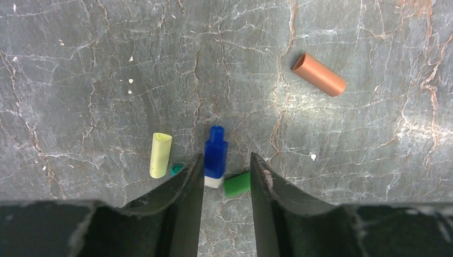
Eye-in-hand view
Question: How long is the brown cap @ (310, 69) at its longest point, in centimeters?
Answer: 3.2cm.

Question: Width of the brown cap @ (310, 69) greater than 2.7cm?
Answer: No.

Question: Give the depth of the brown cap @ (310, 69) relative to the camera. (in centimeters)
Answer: 13.0cm.

